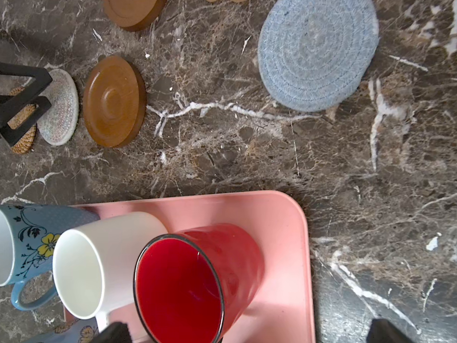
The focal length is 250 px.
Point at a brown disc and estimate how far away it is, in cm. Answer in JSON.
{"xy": [115, 91], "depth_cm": 32.5}
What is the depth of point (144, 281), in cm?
20.9
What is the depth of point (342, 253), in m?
0.221
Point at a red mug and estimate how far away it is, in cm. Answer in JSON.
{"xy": [199, 272], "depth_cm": 26.1}
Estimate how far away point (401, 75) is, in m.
0.197
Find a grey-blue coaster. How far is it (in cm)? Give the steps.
Pixel: (317, 45)
Edges: (268, 16), (367, 66)
Apparent size = sqrt((367 - 268)^2 + (66 - 16)^2) = 111 px
Real size ≈ 10.2 cm
Distance from the camera = focal length * real size / apparent size = 250 * 10.2 / 111 = 23.0 cm
